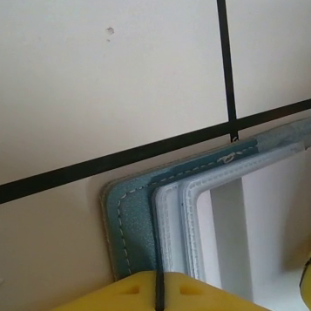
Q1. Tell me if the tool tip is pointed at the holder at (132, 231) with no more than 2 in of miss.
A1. Yep

